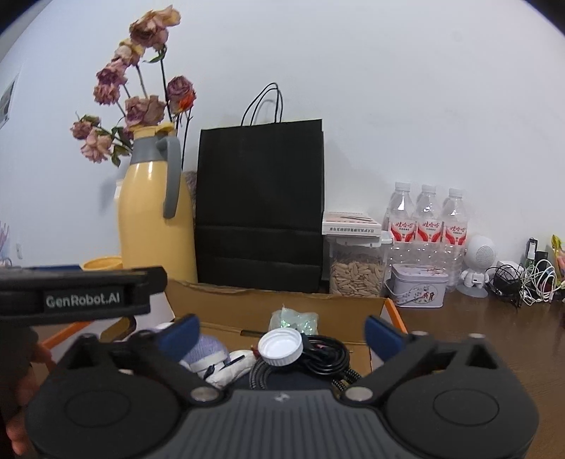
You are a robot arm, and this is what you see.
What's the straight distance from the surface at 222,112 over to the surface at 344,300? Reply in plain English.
~20.4 in
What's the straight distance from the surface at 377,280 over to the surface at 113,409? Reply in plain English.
~17.9 in
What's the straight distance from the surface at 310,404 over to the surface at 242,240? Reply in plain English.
~18.2 in
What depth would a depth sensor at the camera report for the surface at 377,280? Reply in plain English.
The depth is 17.6 in.
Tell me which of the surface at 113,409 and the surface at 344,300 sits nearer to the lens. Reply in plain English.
The surface at 113,409, it seems.
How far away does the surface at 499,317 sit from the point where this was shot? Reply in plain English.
Around 14.4 in.
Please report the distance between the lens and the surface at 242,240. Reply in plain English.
19.8 in or so.
